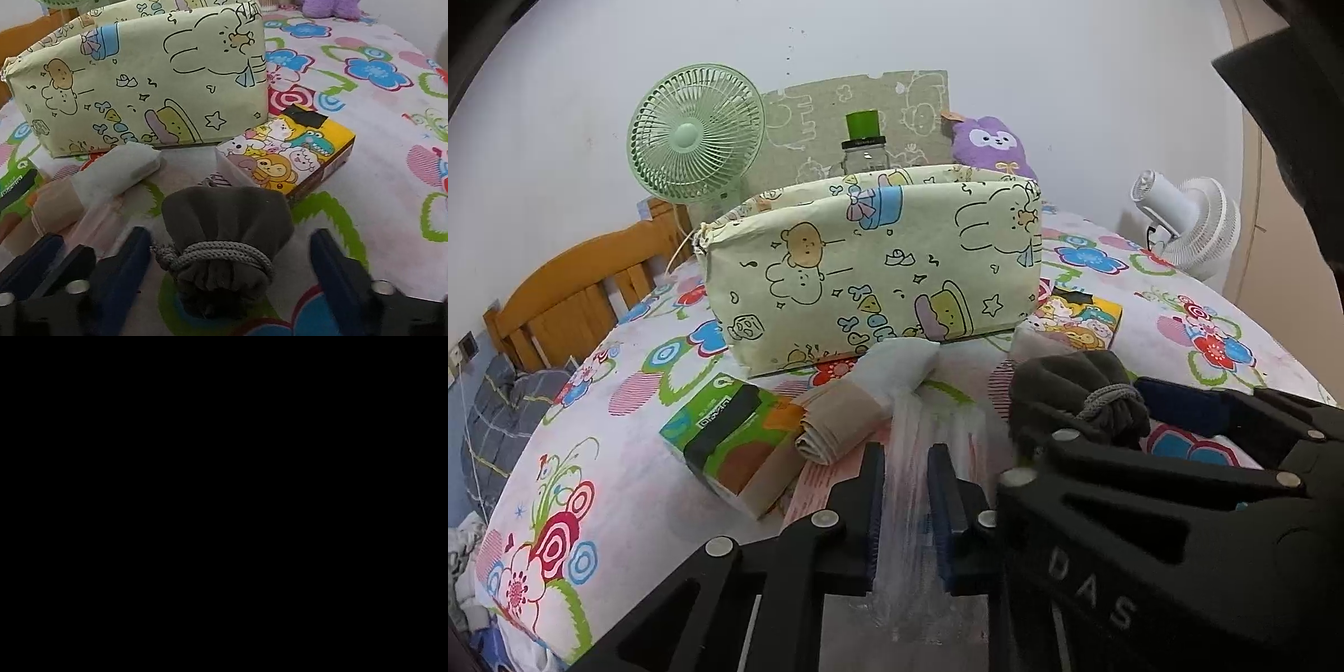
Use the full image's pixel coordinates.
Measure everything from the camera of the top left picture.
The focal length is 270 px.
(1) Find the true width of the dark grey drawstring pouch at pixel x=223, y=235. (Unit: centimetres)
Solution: 5.0 cm
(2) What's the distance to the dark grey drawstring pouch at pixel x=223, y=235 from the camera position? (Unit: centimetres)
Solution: 10.3 cm
